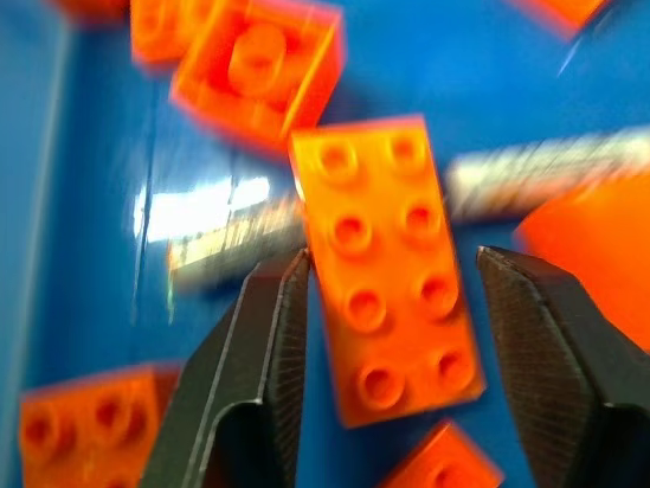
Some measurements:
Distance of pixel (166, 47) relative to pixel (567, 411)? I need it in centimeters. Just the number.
12.8
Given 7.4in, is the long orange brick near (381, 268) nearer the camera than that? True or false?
true
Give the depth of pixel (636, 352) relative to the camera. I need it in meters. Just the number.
0.064
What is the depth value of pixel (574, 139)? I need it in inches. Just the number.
5.0
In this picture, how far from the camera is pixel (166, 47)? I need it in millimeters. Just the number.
129
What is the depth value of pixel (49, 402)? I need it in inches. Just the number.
3.7
